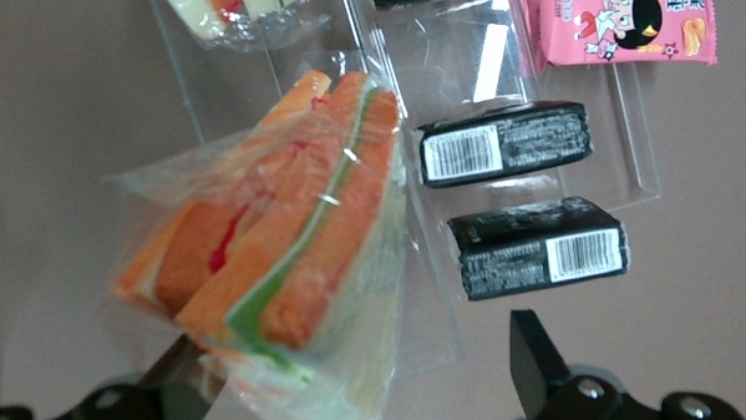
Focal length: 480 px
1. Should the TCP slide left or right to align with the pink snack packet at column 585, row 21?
right
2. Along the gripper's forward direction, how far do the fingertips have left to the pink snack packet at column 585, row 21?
around 5.2 in
